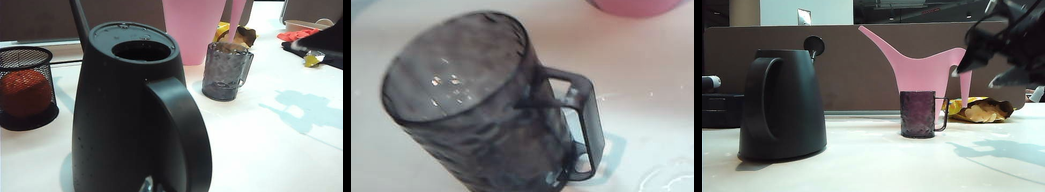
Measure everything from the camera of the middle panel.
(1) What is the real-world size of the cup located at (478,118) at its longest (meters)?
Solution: 0.126
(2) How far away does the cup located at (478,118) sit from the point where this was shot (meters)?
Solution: 0.178
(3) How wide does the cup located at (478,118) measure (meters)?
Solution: 0.074
